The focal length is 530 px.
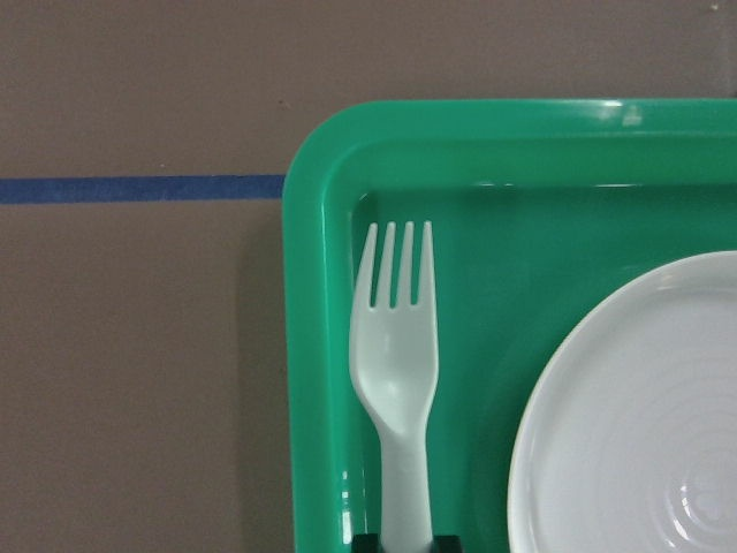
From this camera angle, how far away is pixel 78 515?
0.195 m

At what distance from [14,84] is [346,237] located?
0.463 feet

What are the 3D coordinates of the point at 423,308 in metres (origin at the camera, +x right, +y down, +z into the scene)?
(0.018, 0.010, 0.176)

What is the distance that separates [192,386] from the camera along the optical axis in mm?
202

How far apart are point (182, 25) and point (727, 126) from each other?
20.7cm

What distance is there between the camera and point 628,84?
224 mm

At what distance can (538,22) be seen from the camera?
22.2 cm

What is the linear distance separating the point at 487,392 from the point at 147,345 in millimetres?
131

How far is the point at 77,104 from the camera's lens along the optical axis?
20.6 centimetres

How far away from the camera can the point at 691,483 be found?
0.204 meters

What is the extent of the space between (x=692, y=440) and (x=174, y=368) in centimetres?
20.0

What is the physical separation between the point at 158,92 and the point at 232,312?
0.298 ft

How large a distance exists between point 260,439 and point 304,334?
5.4 cm

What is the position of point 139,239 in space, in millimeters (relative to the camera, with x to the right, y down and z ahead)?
(-87, -15, 204)

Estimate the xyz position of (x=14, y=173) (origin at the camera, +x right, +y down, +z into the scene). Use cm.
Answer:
(-13.5, -4.0, 20.2)

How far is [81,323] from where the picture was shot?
20.0 centimetres

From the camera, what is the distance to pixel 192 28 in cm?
21.2

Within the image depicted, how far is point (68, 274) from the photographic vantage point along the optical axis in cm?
20.1
